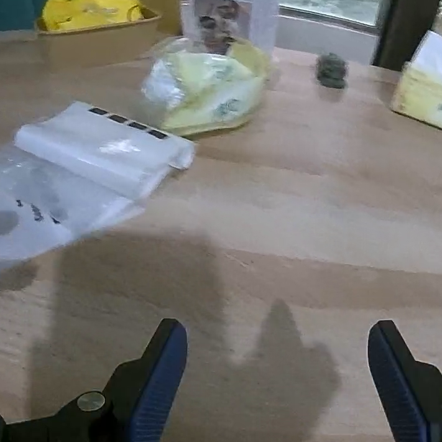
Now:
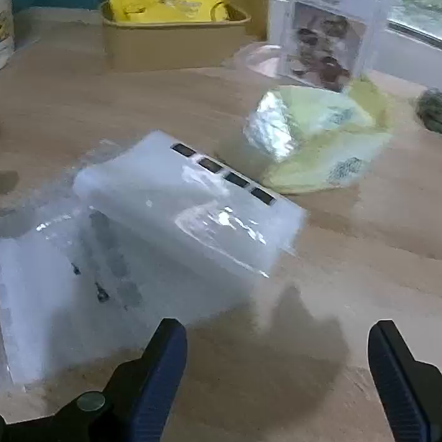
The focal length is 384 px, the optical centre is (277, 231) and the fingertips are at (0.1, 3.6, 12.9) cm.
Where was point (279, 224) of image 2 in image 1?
[168, 150]
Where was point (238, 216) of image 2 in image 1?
[135, 146]
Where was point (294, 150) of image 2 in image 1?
[182, 98]
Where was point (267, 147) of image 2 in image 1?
[161, 99]
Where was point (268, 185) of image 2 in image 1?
[164, 128]
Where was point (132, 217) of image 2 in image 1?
[56, 154]
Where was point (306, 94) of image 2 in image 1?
[192, 58]
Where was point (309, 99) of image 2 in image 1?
[195, 61]
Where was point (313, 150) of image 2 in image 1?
[199, 98]
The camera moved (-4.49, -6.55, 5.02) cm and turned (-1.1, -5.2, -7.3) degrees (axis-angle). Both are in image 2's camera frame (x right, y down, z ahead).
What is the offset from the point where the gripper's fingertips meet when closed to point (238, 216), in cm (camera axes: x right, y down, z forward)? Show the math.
In image 1: (135, 146)
Lens distortion: too large to triangulate
Estimated depth: about 20.0 cm
Right of the camera = (x - centre x) * depth / focal length = (238 - 277) * 20.0 / 384 = -2.0 cm
Down from the camera = (y - centre y) * depth / focal length = (216 - 231) * 20.0 / 384 = -0.8 cm
From the fingertips = (right, down, depth) - fingertips = (-2.0, -0.8, 20.0) - (0.1, 3.6, 12.9) = (-2.1, -4.4, 7.1) cm
Is that point where the fingertips would close? no
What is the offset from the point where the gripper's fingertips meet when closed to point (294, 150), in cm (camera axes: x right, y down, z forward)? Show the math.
In image 1: (182, 98)
Lens distortion: too large to triangulate
Estimated depth: about 23.9 cm
Right of the camera: about 1.1 cm
Down from the camera: about -5.2 cm
From the fingertips = (right, down, depth) - fingertips = (1.1, -5.2, 23.9) - (0.1, 3.6, 12.9) = (1.0, -8.8, 11.0) cm
Is that point where the fingertips would close? no
